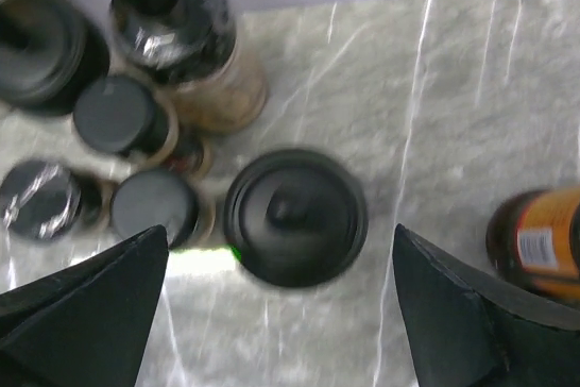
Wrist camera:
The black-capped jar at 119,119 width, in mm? 32 mm
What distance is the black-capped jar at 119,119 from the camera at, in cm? 19.0 cm
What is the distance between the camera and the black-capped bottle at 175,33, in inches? 7.3 in
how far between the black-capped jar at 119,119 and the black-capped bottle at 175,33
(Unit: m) 0.047 m
